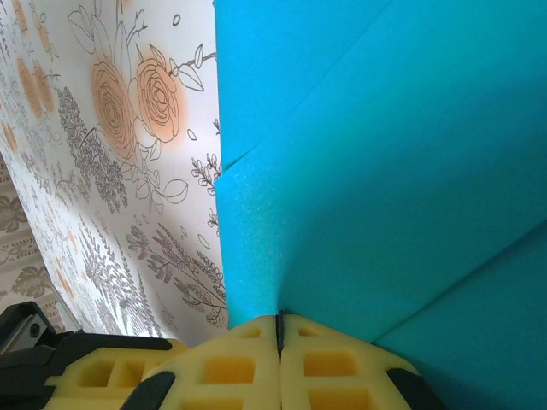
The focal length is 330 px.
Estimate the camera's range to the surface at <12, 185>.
Approx. 57.4 centimeters.

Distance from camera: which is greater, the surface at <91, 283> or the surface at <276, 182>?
The surface at <91, 283>.

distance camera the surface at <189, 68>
Approx. 8.8 centimeters.

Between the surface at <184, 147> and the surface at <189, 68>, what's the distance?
Approx. 2.5 centimeters.

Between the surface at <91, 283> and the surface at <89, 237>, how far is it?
Approx. 8.1 centimeters.

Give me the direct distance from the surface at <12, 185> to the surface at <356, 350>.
Approx. 69.7 centimeters.

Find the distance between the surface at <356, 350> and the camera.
Approx. 7.0 centimeters.

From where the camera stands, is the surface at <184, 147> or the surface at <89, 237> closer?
The surface at <184, 147>.

